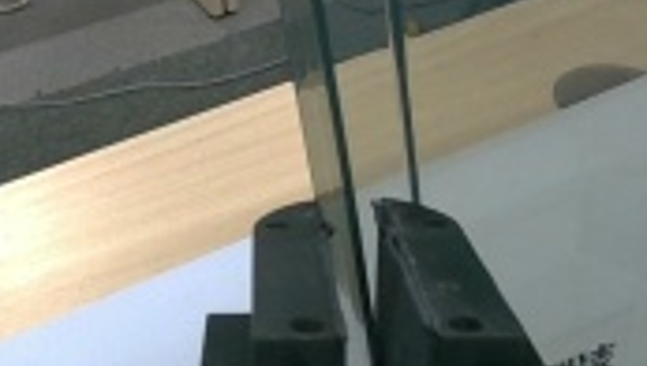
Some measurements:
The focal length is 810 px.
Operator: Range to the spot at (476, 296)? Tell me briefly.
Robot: The z-distance from the camera to the spot at (476, 296) is 8.4 centimetres.
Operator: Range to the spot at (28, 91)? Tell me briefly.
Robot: The z-distance from the camera to the spot at (28, 91) is 149.4 centimetres.
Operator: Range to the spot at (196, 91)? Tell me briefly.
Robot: The z-distance from the camera to the spot at (196, 91) is 148.4 centimetres.
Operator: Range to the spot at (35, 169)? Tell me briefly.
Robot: The z-distance from the camera to the spot at (35, 169) is 132.2 centimetres.
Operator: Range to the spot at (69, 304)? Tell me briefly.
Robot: The z-distance from the camera to the spot at (69, 304) is 26.6 centimetres.
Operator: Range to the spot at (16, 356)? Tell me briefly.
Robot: The z-distance from the camera to the spot at (16, 356) is 22.5 centimetres.
